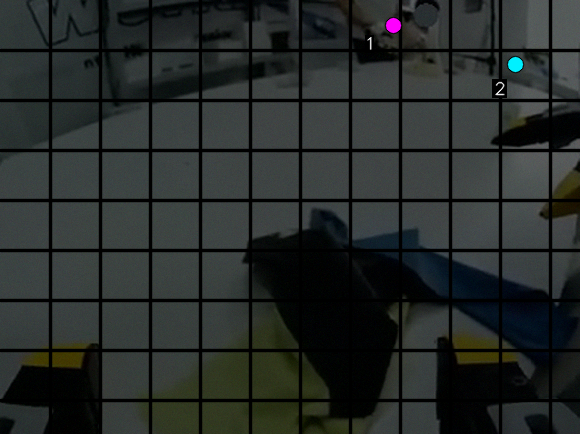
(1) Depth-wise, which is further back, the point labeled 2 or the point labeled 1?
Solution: The point labeled 2
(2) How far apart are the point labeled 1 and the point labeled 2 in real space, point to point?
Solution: 199.5 centimeters
